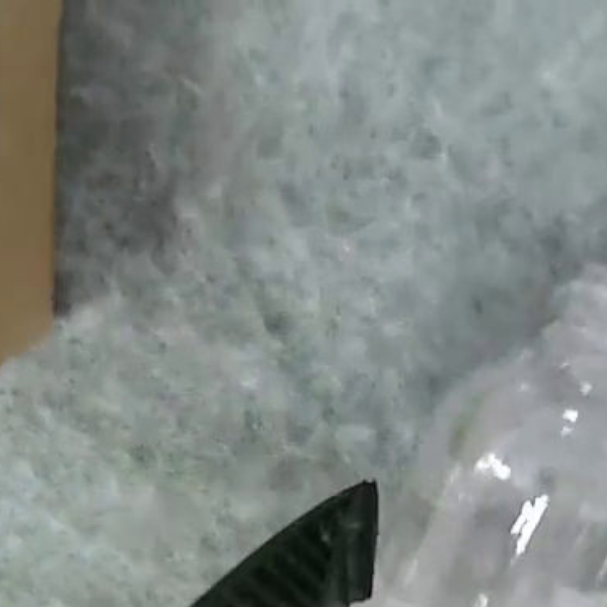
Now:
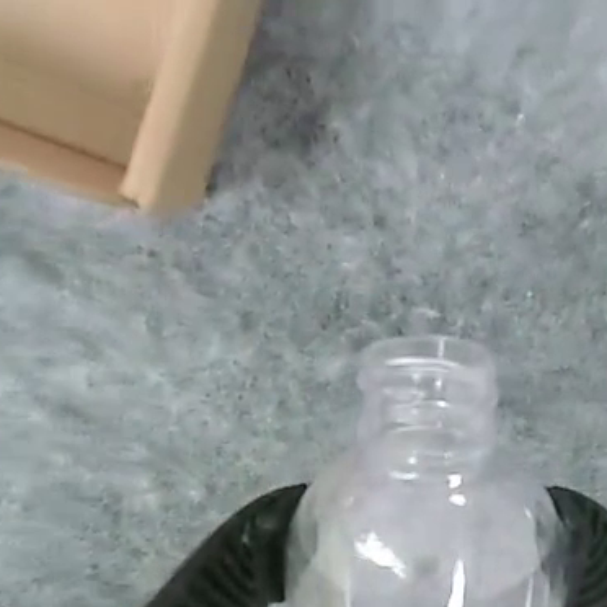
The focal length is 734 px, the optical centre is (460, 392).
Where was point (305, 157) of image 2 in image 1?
[160, 257]
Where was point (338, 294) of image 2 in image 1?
[246, 412]
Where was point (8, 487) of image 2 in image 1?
out of view
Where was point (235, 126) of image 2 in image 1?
[71, 228]
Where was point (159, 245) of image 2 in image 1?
[22, 381]
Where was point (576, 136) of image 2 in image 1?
[529, 169]
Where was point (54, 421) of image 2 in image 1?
out of view
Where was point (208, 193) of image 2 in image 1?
[60, 313]
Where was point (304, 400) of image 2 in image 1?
[230, 537]
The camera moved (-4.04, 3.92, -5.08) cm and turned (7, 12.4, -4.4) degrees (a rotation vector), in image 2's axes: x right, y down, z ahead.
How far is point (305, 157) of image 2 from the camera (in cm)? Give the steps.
Match in image 1: (160, 257)
Lens distortion: small
Without the rotation = (160, 257) rotated by (-7, -12.4, 4.4) degrees = (-29, 306)
Disparity in x = -29 - 305 = -334 px
Pixels from centre = -29 - 460 = -489 px
Depth = (focal length · move right - pixels from centre · move ahead) / disparity = (734 · (-4.04) - (-489) · (-5.08)) / (-334) = (-2965.36 - 2484.12) / (-334) = -5449.48 / (-334) = 16.3 cm
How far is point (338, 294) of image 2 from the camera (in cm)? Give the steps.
Match in image 1: (246, 412)
Lens distortion: small
Without the rotation = (246, 412) rotated by (-7, -12.4, 4.4) degrees = (51, 484)
Disparity in x = 51 - 338 = -287 px
Pixels from centre = 51 - 460 = -409 px
Depth = (focal length · move right - pixels from centre · move ahead) / disparity = (734 · (-4.04) - (-409) · (-5.08)) / (-287) = (-2965.36 - 2077.72) / (-287) = -5043.08 / (-287) = 17.6 cm
